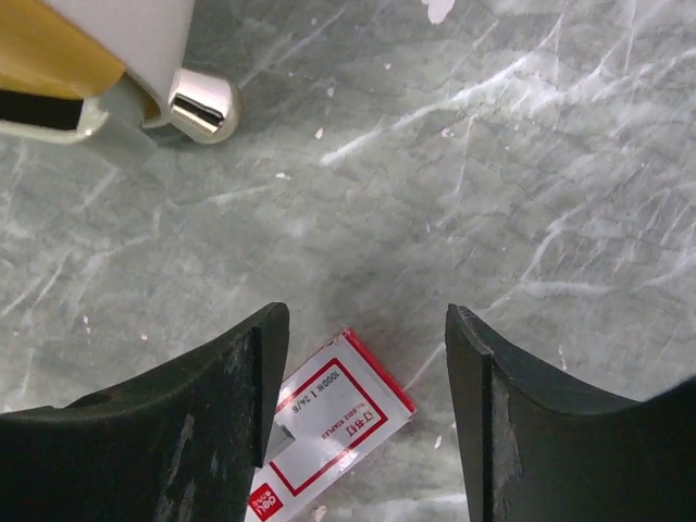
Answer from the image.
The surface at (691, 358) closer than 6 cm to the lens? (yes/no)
no
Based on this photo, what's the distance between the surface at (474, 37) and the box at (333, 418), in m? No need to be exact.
0.14 m
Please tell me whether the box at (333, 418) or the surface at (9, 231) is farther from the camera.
the surface at (9, 231)
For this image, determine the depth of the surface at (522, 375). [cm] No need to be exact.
8 cm
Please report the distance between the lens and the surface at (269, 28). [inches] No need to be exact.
7 in
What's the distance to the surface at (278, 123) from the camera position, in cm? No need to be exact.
18 cm
